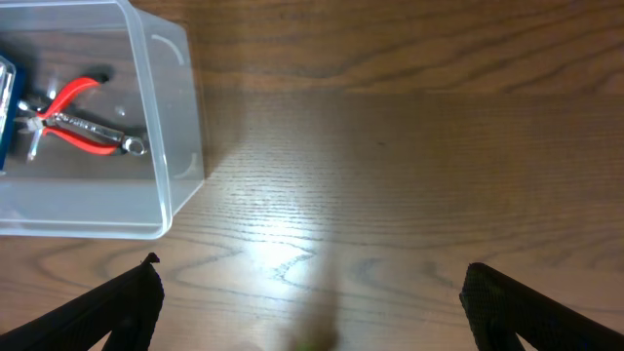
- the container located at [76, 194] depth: 34.9 cm.
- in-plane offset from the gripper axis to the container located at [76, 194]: Left by 26.1 cm and down by 9.4 cm.
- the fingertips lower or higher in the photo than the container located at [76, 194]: Lower.
